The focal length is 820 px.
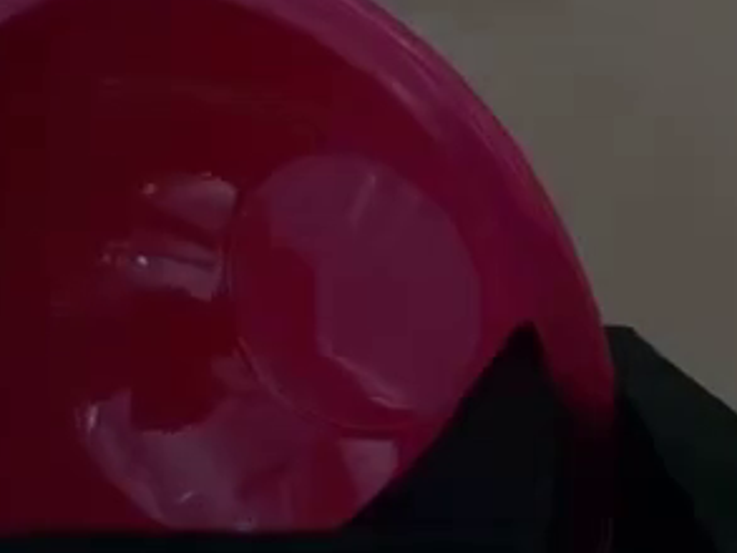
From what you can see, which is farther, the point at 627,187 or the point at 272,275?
the point at 627,187

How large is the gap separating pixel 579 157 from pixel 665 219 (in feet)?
0.08

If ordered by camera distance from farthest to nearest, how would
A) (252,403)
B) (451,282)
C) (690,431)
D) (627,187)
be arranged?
(627,187)
(252,403)
(451,282)
(690,431)

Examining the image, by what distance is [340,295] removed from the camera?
0.402 ft

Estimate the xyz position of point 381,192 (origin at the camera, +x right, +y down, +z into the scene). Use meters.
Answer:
(0.002, -0.012, 0.114)

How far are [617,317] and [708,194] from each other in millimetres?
37

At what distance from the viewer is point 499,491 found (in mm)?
62

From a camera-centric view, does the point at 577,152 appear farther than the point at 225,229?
Yes

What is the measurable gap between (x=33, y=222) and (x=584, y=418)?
8.9cm

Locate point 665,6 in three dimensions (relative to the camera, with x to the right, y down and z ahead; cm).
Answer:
(6.7, -6.1, 17.4)

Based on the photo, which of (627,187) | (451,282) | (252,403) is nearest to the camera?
(451,282)

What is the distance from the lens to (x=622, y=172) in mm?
186

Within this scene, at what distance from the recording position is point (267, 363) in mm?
133

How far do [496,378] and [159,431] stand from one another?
0.239ft

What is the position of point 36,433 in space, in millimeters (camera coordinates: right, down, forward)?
(-52, 25, 141)

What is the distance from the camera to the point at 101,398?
0.14 metres

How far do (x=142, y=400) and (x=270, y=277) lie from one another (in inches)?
1.22

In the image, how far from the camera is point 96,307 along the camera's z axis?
13.8 cm

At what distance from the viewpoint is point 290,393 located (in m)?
0.13

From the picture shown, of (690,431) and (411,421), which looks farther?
(411,421)

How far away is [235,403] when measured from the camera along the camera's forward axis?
0.14 metres

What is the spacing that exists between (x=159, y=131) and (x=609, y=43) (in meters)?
0.11

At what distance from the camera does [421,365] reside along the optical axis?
0.12 metres
